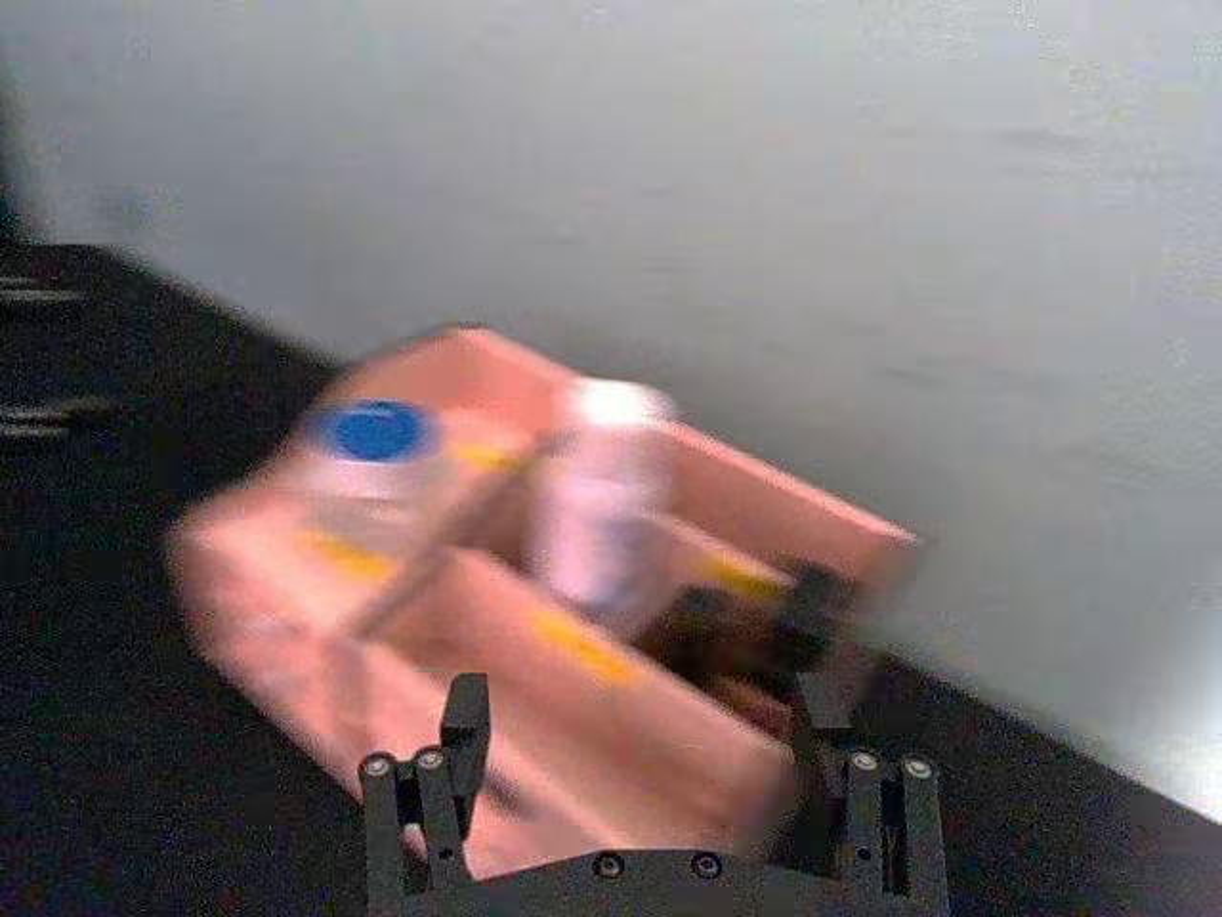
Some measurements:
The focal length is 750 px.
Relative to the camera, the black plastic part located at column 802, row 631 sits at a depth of 26.0cm.
